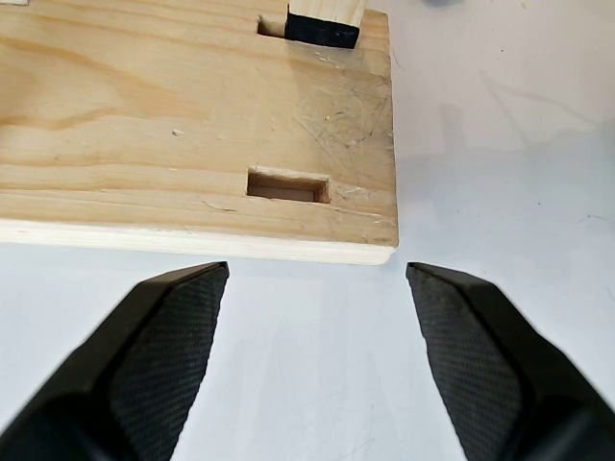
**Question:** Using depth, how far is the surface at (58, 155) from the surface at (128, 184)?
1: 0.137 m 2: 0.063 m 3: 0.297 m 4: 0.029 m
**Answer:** 4

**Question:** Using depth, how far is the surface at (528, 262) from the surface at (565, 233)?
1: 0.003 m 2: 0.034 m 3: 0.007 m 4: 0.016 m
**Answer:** 2

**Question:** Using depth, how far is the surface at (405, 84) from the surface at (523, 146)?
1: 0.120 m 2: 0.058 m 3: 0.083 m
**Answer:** 3

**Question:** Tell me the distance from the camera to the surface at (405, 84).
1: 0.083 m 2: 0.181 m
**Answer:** 2

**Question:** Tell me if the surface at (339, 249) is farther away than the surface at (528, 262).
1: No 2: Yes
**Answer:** 1

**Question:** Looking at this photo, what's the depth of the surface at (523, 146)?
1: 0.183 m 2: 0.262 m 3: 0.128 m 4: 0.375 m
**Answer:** 1

